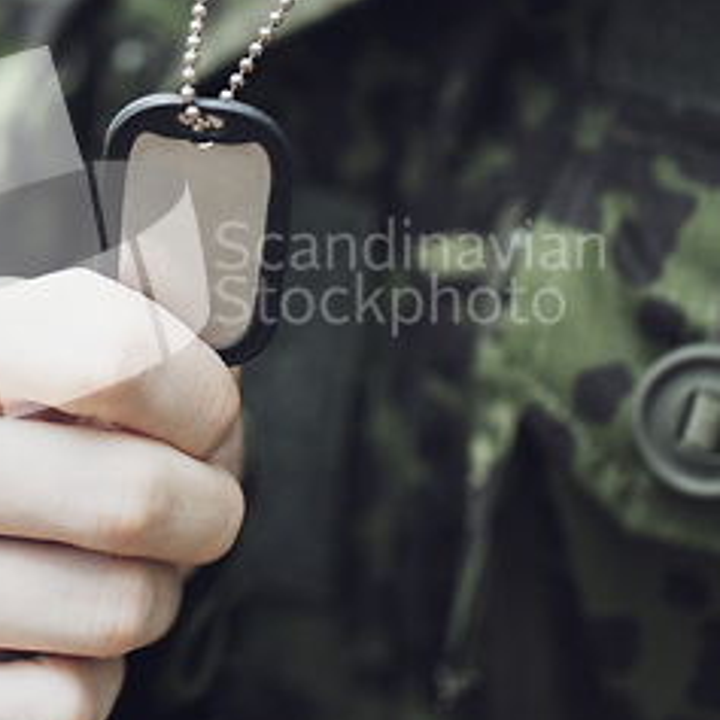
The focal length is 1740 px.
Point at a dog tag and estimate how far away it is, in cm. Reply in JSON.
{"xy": [202, 217], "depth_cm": 29.1}
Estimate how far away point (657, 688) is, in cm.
37.5
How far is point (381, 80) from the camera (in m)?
0.412
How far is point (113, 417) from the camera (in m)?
0.294
